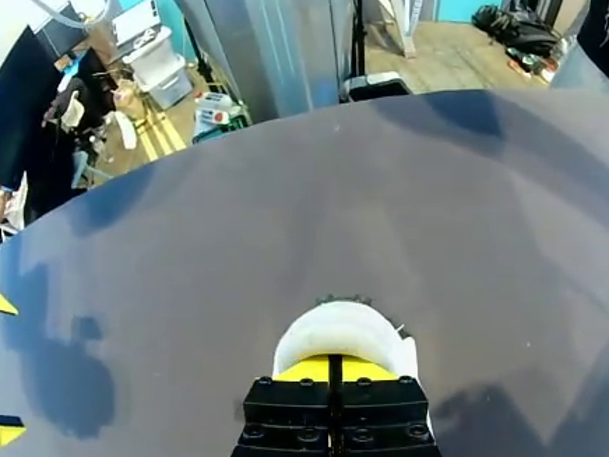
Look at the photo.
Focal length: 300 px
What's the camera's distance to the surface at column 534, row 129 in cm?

about 25.2 centimeters

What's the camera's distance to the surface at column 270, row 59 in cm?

about 49.9 centimeters

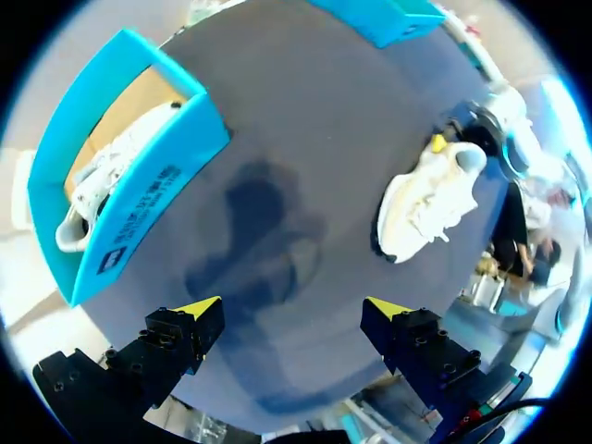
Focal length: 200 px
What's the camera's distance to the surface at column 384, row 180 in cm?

about 31.4 centimeters

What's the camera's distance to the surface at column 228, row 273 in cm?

about 29.3 centimeters

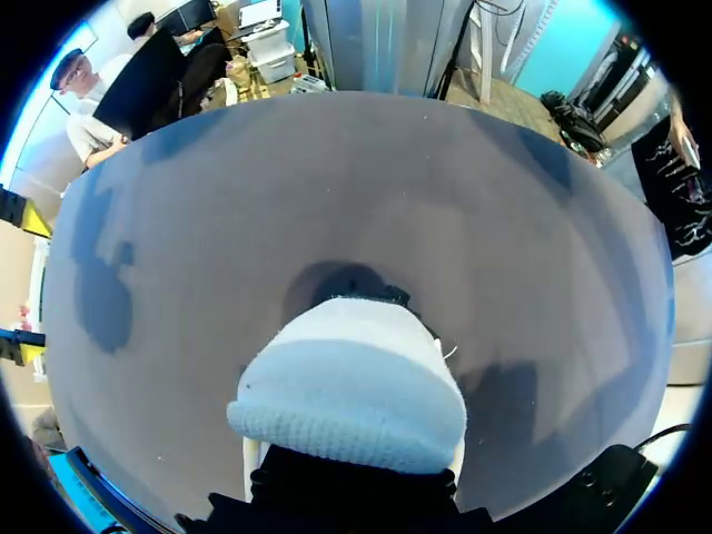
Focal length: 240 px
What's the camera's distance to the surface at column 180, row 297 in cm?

about 15.2 centimeters

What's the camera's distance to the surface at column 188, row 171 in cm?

about 17.9 centimeters

